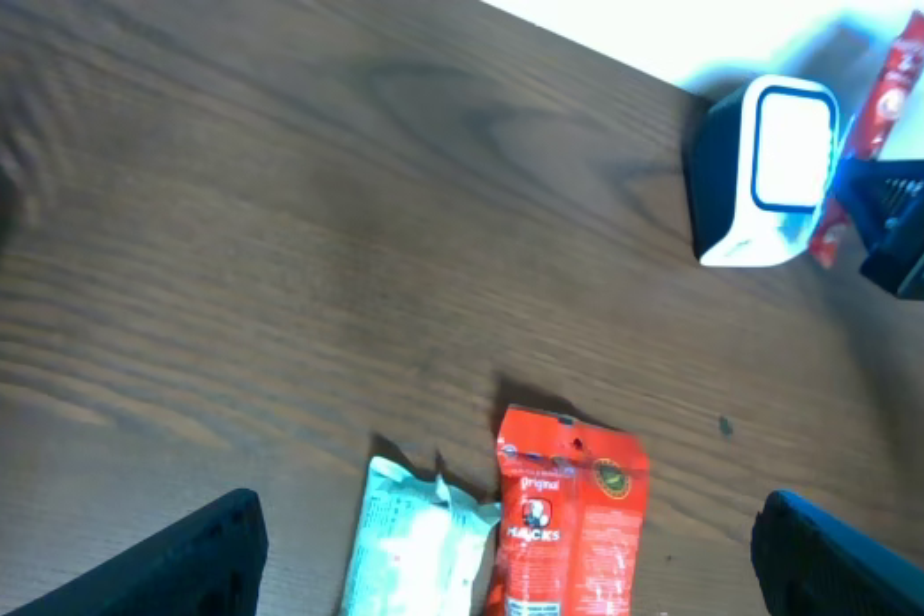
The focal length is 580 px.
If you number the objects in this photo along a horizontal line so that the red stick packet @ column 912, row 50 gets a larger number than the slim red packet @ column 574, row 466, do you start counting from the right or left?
left
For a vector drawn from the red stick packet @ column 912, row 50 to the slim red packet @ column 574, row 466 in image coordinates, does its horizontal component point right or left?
left
